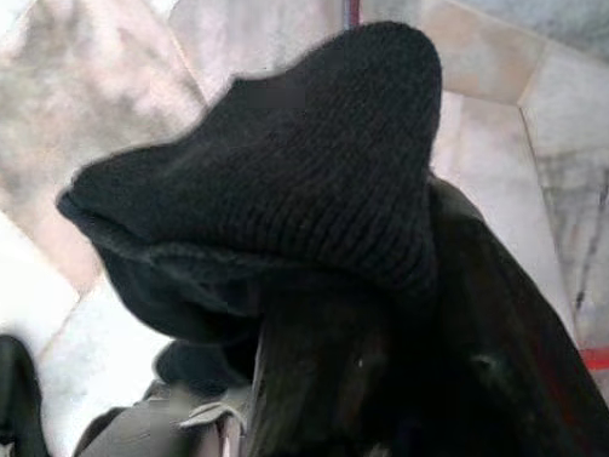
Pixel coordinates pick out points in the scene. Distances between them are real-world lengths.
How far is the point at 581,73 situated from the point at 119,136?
681 mm

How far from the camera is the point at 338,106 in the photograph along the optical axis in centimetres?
6.5

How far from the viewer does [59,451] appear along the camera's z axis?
2.056ft

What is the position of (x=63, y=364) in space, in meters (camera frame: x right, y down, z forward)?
(-0.307, 0.173, 0.636)

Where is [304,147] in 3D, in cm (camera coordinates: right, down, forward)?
(0.0, -1.0, 6.1)

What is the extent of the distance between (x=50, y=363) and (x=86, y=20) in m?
0.470

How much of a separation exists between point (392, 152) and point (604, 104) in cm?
80.9

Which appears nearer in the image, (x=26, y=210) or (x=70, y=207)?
(x=70, y=207)

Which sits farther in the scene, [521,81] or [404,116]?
[521,81]

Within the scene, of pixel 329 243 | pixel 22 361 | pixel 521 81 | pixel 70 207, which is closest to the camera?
pixel 329 243

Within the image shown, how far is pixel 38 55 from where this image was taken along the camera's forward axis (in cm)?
67.1

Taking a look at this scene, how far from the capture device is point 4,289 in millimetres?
640

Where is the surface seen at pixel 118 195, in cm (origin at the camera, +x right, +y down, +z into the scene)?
(-2.9, -0.5, 7.5)

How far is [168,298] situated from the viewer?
0.094 metres

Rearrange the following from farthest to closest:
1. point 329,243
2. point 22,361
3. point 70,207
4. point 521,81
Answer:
point 521,81 > point 22,361 > point 70,207 > point 329,243

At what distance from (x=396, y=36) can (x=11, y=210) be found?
704 mm

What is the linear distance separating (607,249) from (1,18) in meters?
0.924

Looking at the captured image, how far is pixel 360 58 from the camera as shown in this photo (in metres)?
0.071

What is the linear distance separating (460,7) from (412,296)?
0.772 metres

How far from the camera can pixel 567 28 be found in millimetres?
724

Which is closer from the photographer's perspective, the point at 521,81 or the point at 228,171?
the point at 228,171

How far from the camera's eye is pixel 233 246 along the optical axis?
0.062 m

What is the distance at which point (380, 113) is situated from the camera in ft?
0.209
